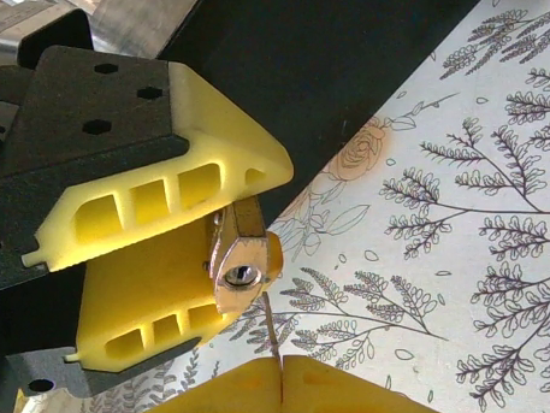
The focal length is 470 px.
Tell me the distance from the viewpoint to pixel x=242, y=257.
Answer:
approx. 113 millimeters
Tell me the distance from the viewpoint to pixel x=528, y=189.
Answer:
approx. 134 millimeters
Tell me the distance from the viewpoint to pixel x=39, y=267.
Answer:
approx. 95 millimeters
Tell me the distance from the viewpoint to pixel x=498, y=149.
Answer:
approx. 146 millimeters
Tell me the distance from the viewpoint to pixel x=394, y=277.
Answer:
approx. 156 millimeters
